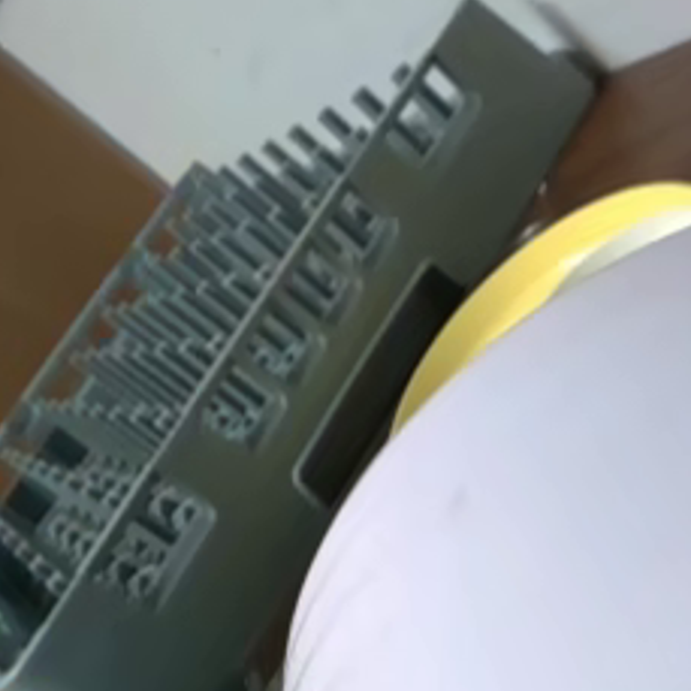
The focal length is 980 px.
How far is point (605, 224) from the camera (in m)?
0.448
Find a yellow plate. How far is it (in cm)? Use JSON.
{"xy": [644, 212], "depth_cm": 42.8}
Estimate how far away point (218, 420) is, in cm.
50.3
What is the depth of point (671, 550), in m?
0.061
